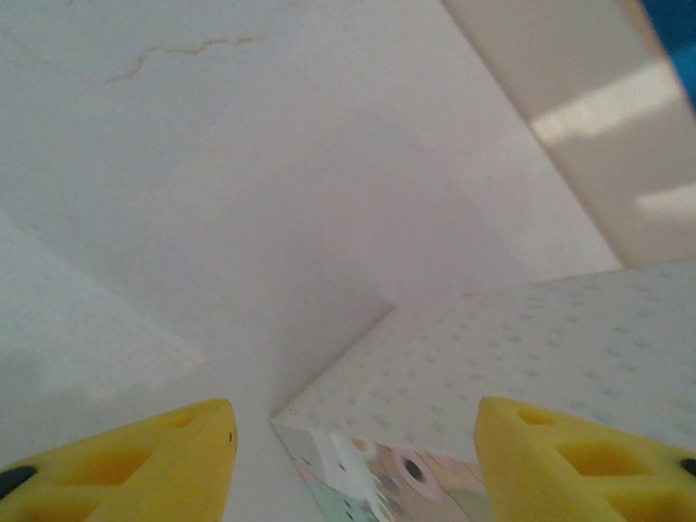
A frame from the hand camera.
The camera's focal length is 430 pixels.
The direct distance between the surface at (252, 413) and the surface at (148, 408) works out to 4.8cm.
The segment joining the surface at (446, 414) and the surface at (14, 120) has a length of 19.9cm.
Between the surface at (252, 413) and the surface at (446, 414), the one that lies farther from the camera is the surface at (252, 413).
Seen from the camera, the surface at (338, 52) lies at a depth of 29.6cm.
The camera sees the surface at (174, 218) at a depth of 20.1cm.
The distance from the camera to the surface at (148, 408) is 17.6cm.
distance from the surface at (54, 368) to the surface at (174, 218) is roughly 7.9cm
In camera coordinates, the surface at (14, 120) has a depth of 16.9cm.
